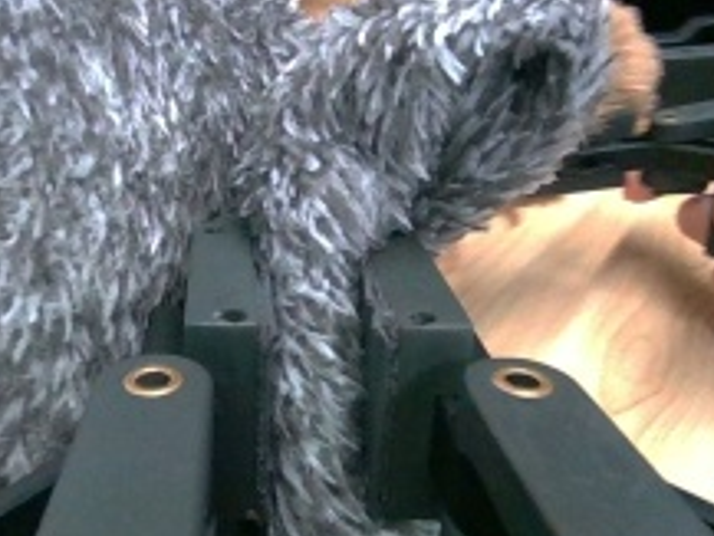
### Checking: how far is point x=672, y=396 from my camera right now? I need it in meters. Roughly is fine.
Approximately 0.26 meters.

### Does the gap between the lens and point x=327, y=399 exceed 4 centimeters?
Yes.

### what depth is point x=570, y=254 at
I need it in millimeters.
Approximately 299 millimeters.

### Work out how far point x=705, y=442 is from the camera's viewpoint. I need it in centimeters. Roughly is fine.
Approximately 25 centimeters.

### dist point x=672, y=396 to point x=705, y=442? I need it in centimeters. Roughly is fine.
Approximately 2 centimeters.

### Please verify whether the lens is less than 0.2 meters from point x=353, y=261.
Yes.

